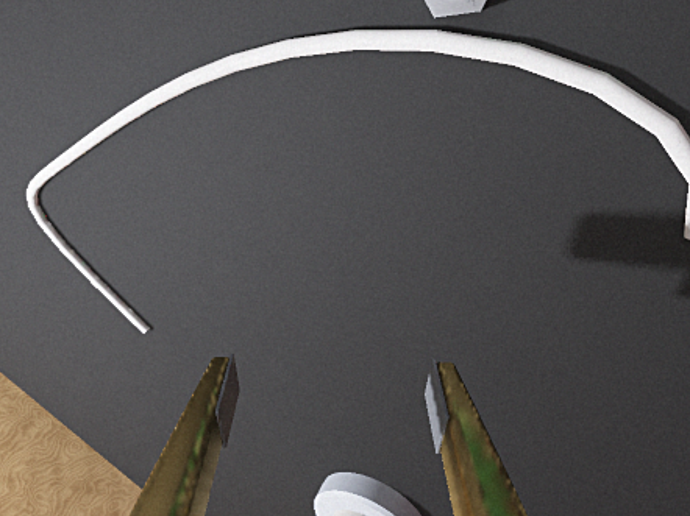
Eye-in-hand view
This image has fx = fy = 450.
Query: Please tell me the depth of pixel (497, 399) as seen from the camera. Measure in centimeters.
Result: 24.1 centimeters
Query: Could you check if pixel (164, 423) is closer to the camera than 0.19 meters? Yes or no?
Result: no
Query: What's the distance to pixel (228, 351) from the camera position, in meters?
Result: 0.325 meters
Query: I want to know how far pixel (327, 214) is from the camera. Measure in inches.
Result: 9.0 inches
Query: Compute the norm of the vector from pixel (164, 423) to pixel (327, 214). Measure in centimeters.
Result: 33.1 centimeters
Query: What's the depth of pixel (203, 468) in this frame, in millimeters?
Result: 110 millimeters
